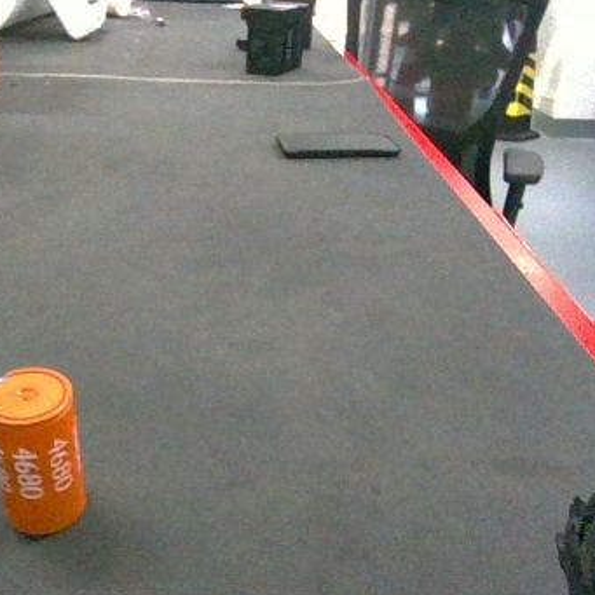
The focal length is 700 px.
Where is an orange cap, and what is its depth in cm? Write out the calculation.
Position in the image: (35, 452)
Endpoints: (24, 369), (44, 537)
Apparent span = √((44 - 24)² + (537 - 369)²) = 169 px
Physical span ≈ 9.1 cm
Depth = focal length × physical span / apparent span = 700 × 9.1 / 169 = 37.7 cm
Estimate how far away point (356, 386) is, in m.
0.505
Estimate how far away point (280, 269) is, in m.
0.676
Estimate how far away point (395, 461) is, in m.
0.434
